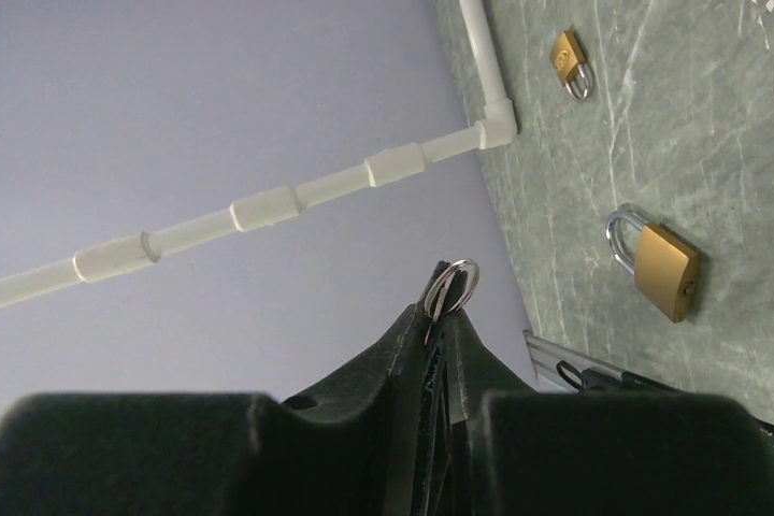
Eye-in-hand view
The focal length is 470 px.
1. Scanning the photo from top to bottom, do you reach the brass padlock at [663, 269] before the smaller padlock at [569, 52]?
A: yes
B: no
B
2. Would a rightward sideways sweep of the gripper, in the camera's view, be the direction that could clip the brass padlock at [663, 269]?
A: yes
B: no
A
3. Which vertical rule-of-thirds line is the brass padlock at [663, 269] farther from: right or left?
A: right
B: left
B
